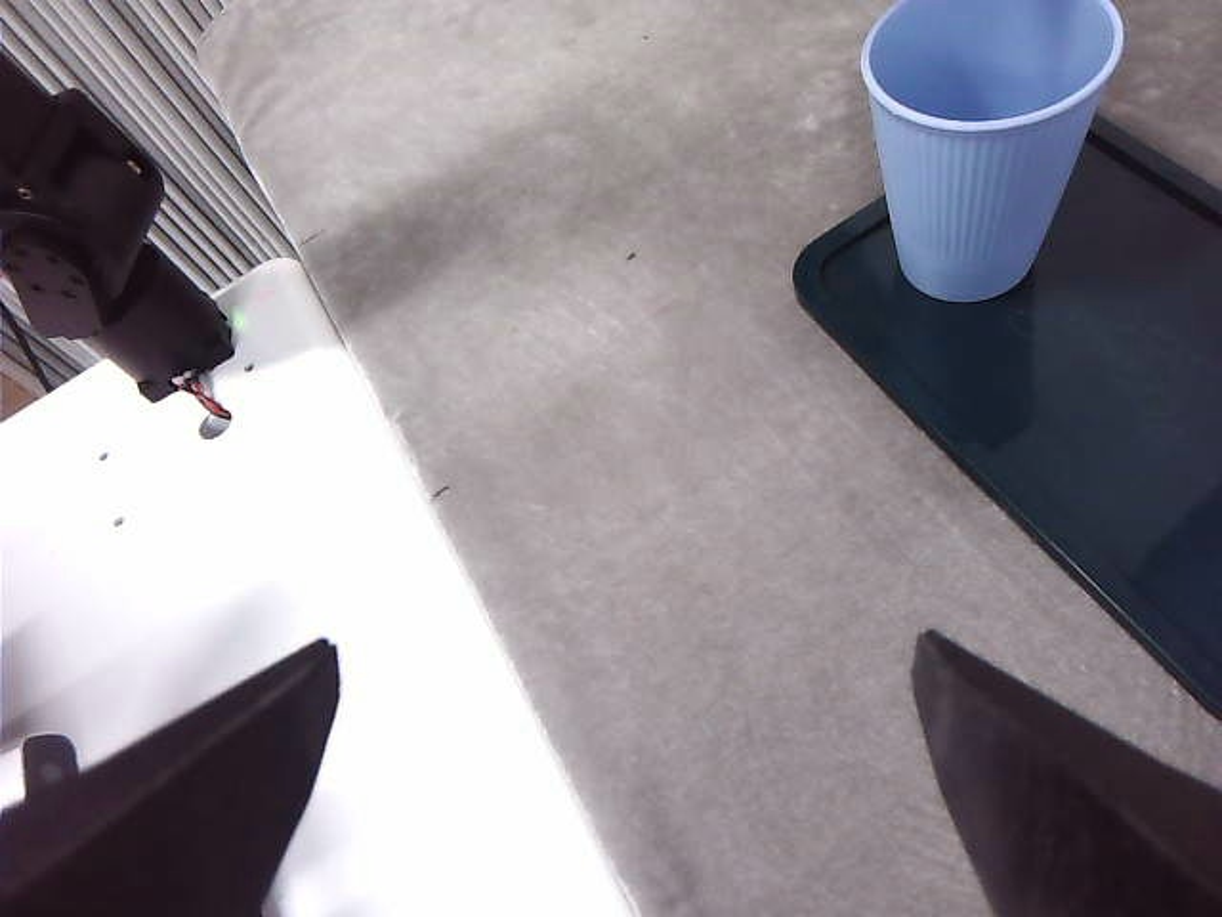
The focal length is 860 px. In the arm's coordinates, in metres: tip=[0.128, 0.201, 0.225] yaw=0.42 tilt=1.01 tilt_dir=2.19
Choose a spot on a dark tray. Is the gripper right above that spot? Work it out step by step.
Dark tray: at (1072, 390)
Going straight down, the gripper lands at: (811, 885)
Error right in the picture ≈ 0.124 m
Error up in the picture ≈ 0.171 m
Picture right, in the arm's axes = (cos(yaw), sin(yaw)) = (cos(0.42), sin(0.42)) = (0.913, 0.408)
Picture up, in the arm's axes = (-sin(yaw), cos(yaw)) = (-0.408, 0.913)
Move = error right × picture right + error up × picture up = 0.124 × (0.913, 0.408) + 0.171 × (-0.408, 0.913) = (0.043, 0.207) m
New position = tip + move = (0.128, 0.201) + (0.043, 0.207) = (0.171, 0.408) m
Length of the move = √(0.043² + 0.207²) = 0.211 m
Lined up (within 0.02 m)? 0.211 ≥ 0.02, so no
